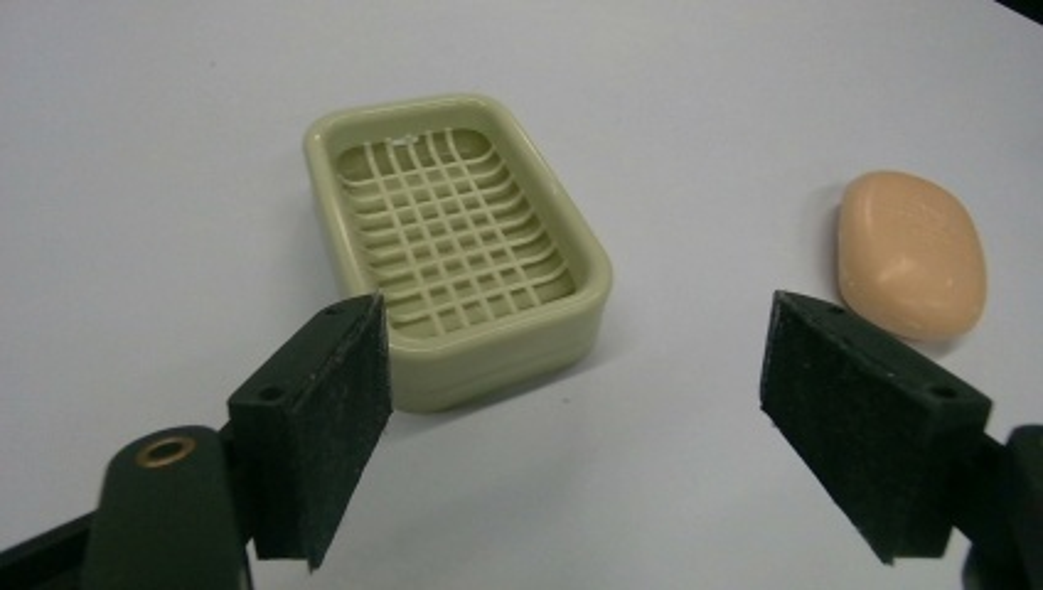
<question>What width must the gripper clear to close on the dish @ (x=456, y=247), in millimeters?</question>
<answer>It measures about 84 mm.</answer>
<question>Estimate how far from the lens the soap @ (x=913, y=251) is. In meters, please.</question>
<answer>Depth: 0.210 m.</answer>
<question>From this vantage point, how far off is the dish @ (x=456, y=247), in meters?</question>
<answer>That's 0.193 m.</answer>
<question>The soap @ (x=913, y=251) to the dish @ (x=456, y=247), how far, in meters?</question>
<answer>Around 0.180 m, point to point.</answer>
